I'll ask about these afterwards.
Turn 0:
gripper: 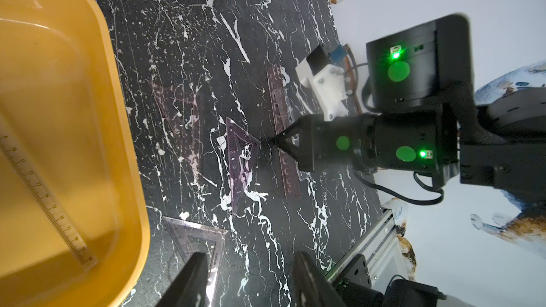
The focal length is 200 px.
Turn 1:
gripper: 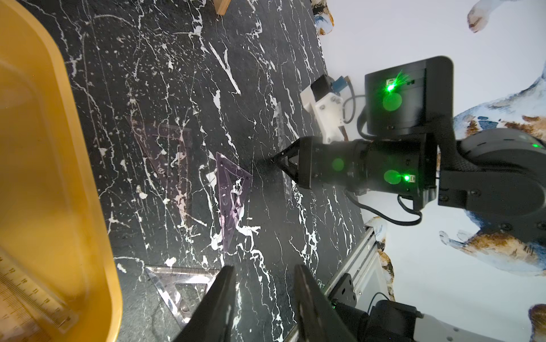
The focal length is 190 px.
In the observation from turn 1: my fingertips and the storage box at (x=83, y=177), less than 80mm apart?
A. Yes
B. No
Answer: B
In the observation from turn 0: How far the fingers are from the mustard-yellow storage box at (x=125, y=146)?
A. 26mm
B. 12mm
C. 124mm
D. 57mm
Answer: C
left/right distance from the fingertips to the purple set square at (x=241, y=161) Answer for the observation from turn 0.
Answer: left 15mm
